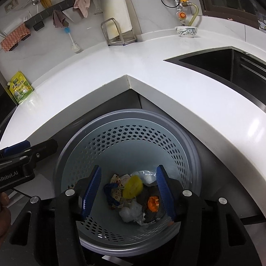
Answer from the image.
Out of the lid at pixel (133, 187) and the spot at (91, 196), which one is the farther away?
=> The lid at pixel (133, 187).
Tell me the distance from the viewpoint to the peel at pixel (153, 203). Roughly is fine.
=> 0.31 m.
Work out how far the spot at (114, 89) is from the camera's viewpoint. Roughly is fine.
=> 0.25 m.
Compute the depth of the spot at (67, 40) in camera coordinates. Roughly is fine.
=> 0.51 m.
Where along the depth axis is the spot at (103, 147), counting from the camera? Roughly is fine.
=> 0.32 m.
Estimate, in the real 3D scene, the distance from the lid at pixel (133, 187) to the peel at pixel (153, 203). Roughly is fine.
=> 0.08 m.
